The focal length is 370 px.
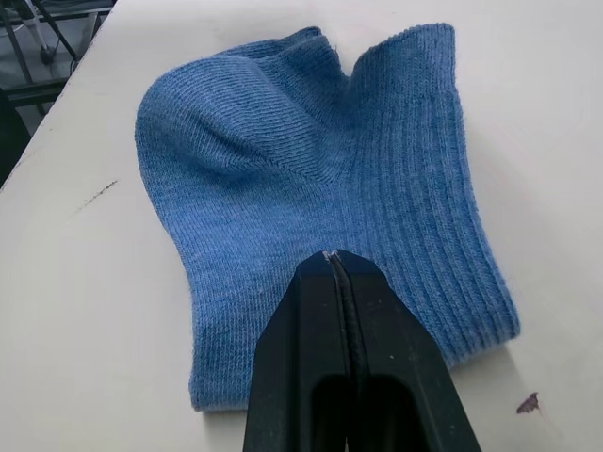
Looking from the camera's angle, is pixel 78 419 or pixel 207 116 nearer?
pixel 78 419

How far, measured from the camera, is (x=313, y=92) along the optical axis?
14.1cm

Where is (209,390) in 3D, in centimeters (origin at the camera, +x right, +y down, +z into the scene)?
(-2.1, 3.9, 8.6)

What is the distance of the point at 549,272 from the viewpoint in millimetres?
106

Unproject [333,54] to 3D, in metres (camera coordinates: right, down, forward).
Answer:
(0.013, -0.067, 0.144)

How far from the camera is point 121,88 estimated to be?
0.184 metres

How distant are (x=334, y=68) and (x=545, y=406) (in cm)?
12.9

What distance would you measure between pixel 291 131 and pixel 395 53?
0.043 meters

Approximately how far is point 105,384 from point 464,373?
0.292 feet

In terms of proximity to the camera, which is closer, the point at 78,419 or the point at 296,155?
the point at 78,419

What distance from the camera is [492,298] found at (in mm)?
87

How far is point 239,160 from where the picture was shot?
11.7cm

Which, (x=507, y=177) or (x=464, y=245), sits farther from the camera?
(x=507, y=177)

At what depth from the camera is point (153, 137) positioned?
112 mm

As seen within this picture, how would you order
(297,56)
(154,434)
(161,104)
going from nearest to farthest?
(154,434)
(161,104)
(297,56)

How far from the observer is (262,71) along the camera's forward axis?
133 millimetres

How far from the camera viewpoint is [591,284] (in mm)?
105

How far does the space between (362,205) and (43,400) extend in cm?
10.1

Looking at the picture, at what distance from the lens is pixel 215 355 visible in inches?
3.49

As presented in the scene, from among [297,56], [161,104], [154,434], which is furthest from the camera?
[297,56]

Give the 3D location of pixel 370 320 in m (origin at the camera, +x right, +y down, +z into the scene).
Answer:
(0.012, 0.017, 0.065)

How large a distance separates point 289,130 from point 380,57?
0.131 ft
